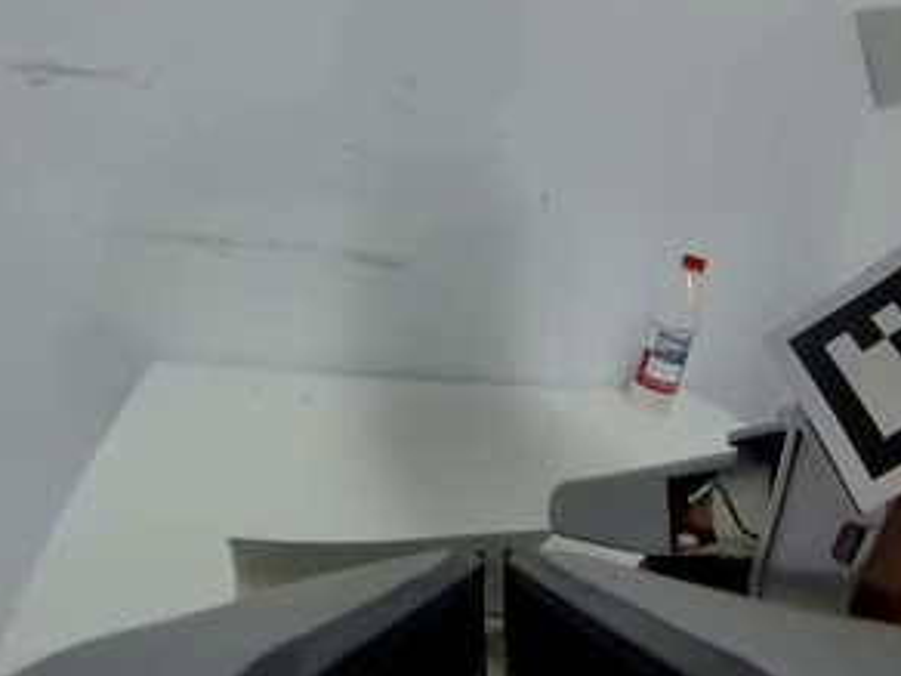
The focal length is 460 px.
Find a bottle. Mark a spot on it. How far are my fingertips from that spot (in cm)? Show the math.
Where the fingertips would meet: at (523, 518), depth ≈ 11.0 cm
Bottle: at (671, 331), depth ≈ 60.5 cm
Forward = object depth − fingertip depth = 60.5 − 11.0 = 49.5 cm
Right of the fingertips ≈ 23.4 cm
Down from the fingertips ≈ -1.7 cm
Straight-line distance = √(forward² + right² + down²) = √(49.5² + 23.4² + (-1.7)²) = 54.8 cm
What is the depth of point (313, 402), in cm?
45.2
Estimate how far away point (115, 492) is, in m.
0.25
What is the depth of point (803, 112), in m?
0.77
